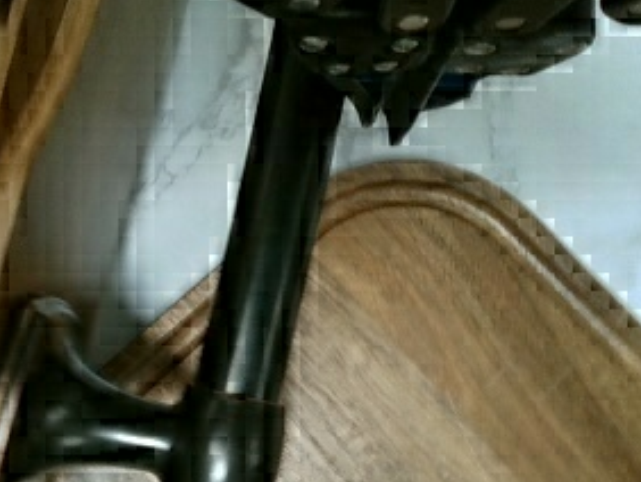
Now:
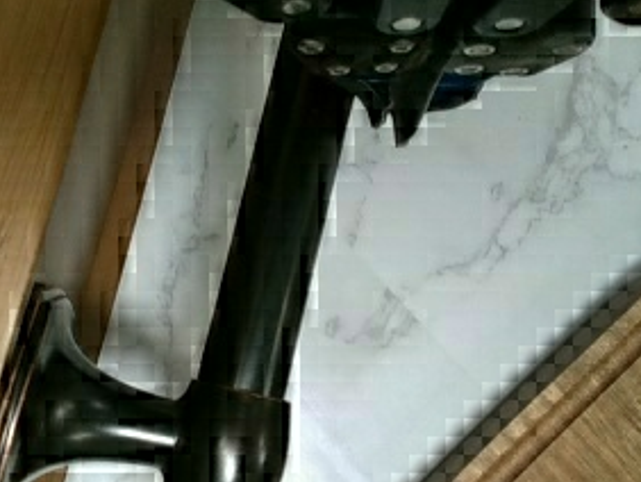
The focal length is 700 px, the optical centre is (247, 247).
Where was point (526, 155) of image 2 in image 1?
[198, 82]
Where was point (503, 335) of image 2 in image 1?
[164, 260]
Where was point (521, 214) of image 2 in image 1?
[191, 142]
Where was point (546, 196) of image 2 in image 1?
[218, 122]
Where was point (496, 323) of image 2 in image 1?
[158, 249]
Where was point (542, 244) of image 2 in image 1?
[211, 169]
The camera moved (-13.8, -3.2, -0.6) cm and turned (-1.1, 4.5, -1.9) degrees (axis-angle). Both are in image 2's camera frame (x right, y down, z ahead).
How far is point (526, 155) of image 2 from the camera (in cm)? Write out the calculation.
Match in image 1: (198, 82)
Lens distortion: small
With the camera's turn undone = (198, 82) rotated by (1.1, -4.5, 1.9) degrees = (148, 64)
Disparity in x = 148 - 526 = -378 px
Pixels from centre = 148 - 247 = -99 px
Depth = (focal length × move right - pixels from centre × move ahead) / disparity = (700 × (-13.8) - (-99) × (-0.6)) / (-378) = (-9660 - 59.4) / (-378) = -9719.4 / (-378) = 25.7 cm
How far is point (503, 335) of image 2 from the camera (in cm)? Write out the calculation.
Match in image 1: (164, 260)
Lens distortion: small
With the camera's turn undone = (164, 260) rotated by (1.1, -4.5, 1.9) degrees = (107, 243)
Disparity in x = 107 - 503 = -396 px
Pixels from centre = 107 - 247 = -140 px
Depth = (focal length × move right - pixels from centre × move ahead) / disparity = (700 × (-13.8) - (-140) × (-0.6)) / (-396) = (-9660 - 84) / (-396) = -9744 / (-396) = 24.6 cm
